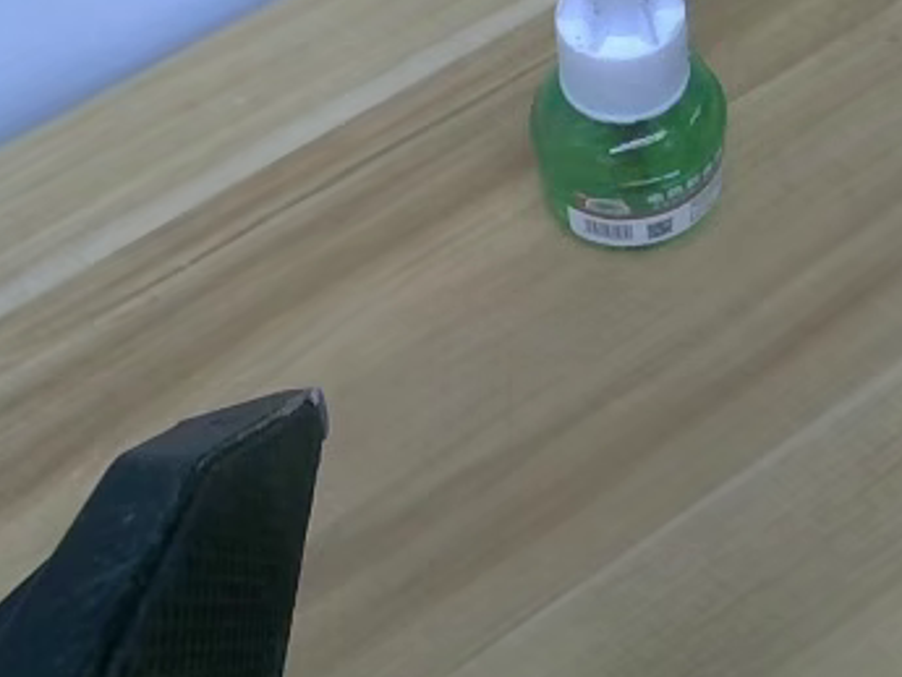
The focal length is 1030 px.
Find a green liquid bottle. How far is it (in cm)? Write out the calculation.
Location: (628, 111)
Edges: (550, 74), (712, 74)
Size in pixels = 712 - 550 = 162 px
Physical size ~ 3.6 cm
Distance = focal length * physical size / size in pixels = 1030 * 3.6 / 162 = 22.9 cm
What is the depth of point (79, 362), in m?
0.246
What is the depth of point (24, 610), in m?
0.064
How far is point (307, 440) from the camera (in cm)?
9.6
